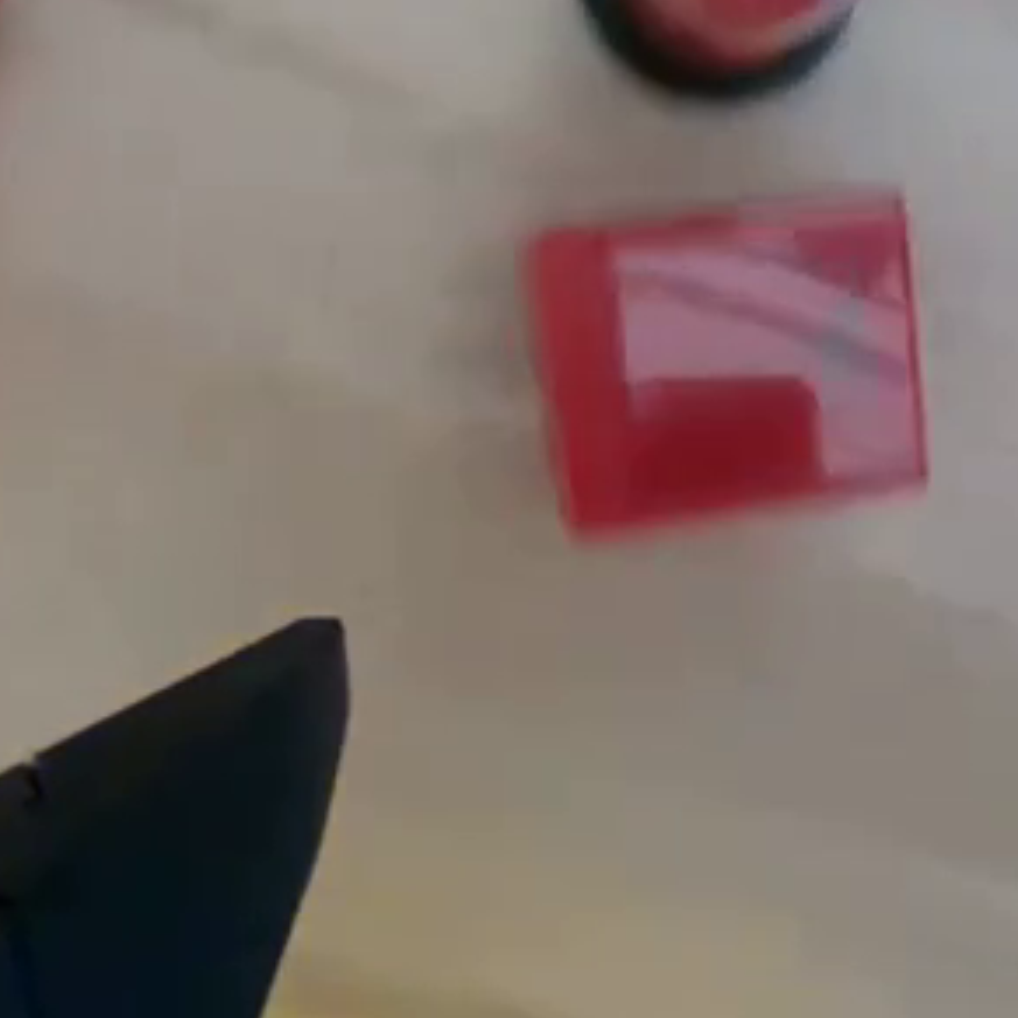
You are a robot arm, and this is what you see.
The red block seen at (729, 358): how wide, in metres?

0.056 metres

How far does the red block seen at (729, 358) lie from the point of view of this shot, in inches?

6.6 inches

